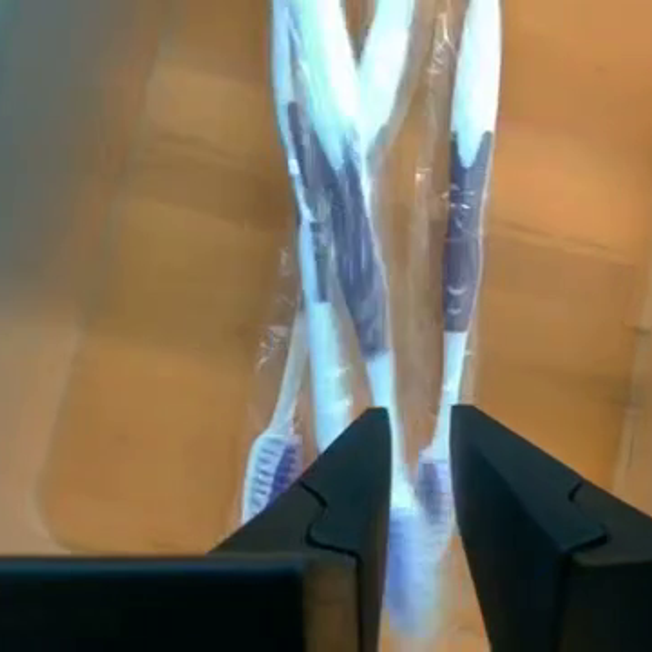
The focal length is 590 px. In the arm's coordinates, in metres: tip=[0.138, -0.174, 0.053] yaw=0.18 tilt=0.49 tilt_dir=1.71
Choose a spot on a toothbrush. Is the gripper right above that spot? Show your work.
Toothbrush: at (479, 60)
Spot straight below the gripper: (405, 418)
Gap right in the picture ~ 0.024 m
Gap up in the picture ~ 0.110 m
Picture right, in the arm's axes = (cos(yaw), sin(yaw)) = (cos(0.18), sin(0.18)) = (0.984, 0.179)
Picture up, in the arm's axes = (-sin(yaw), cos(yaw)) = (-0.179, 0.984)
Move = gap right * picture right + gap up * picture up = 0.024 * (0.984, 0.179) + 0.110 * (-0.179, 0.984) = (0.004, 0.113) m
Goal = tip + move = (0.138, -0.174) + (0.004, 0.113) = (0.142, -0.061) m
Distance to move = sqrt(0.004**2 + 0.113**2) = 0.113 m
Lined up (within 0.02 m)? 0.113 >= 0.02, so no
